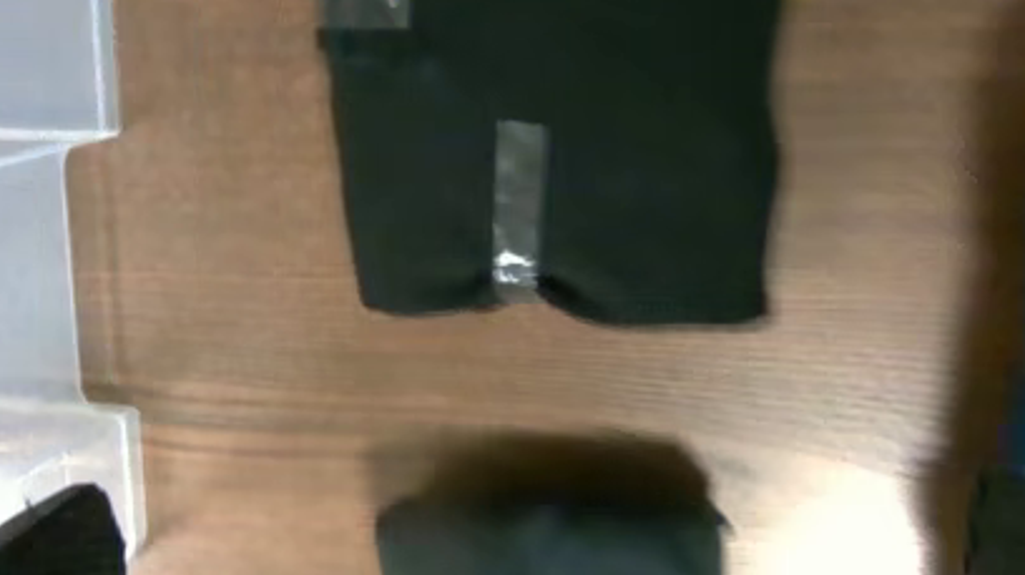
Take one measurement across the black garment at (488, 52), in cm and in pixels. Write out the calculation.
True size ≈ 12.5 cm
Opposite edges: (327, 52), (770, 52)
Size in pixels = 770 − 327 = 443 px
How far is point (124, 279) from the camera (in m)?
0.303
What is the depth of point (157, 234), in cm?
29.8
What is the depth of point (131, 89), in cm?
28.9
